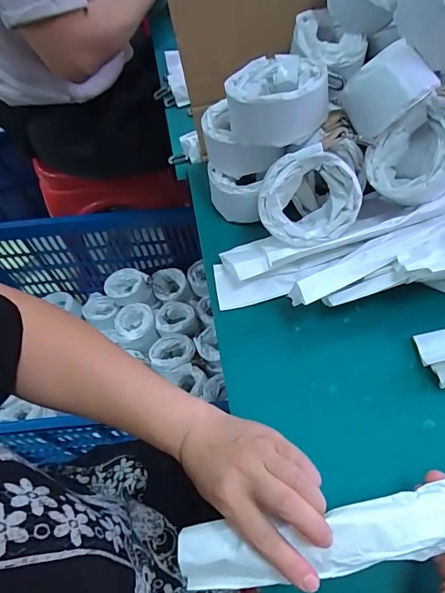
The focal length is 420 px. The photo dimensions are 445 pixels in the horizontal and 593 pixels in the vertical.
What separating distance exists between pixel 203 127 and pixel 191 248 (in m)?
0.63

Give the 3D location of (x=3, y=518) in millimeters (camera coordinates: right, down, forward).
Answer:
(-103, 106, 206)

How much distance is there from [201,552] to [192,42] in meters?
0.48

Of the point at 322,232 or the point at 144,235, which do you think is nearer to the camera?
the point at 322,232

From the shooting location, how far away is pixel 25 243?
1074 mm

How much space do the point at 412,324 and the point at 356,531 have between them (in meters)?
0.22

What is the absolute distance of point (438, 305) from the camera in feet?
1.39

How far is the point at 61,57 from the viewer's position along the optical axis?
25.89 inches

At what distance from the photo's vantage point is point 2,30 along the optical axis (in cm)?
72.8

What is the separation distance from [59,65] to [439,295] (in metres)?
0.65

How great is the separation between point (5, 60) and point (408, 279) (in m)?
0.79

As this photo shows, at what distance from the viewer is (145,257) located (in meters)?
1.12

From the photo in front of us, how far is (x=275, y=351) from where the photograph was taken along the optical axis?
16.54 inches

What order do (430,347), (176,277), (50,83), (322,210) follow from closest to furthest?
(430,347) < (322,210) < (50,83) < (176,277)

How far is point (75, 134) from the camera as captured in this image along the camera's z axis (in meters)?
0.79

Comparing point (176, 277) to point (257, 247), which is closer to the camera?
point (257, 247)

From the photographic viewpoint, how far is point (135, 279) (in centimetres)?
110.9

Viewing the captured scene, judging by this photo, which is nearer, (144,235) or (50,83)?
(50,83)

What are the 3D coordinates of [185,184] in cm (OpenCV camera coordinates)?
(-7.9, -24.8, 94.6)

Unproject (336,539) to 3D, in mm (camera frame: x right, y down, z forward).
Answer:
(78, 165, 274)

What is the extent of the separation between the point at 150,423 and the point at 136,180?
28.25 inches

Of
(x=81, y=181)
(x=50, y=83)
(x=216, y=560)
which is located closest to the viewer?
(x=216, y=560)

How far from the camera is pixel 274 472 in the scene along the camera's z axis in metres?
0.28
